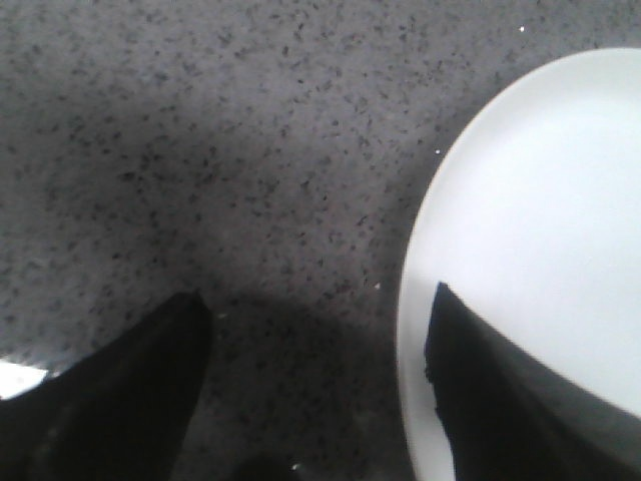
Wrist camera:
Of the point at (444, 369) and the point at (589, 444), the point at (444, 369) is lower.
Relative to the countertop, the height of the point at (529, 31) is 0.0 inches.
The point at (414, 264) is 0.8 inches above the countertop.
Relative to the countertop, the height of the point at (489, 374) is 2.3 inches.
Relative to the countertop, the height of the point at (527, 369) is 2.6 inches.
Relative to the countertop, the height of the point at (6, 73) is 0.0 inches.
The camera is 5.6 inches above the countertop.
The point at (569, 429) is 3.2 inches above the countertop.
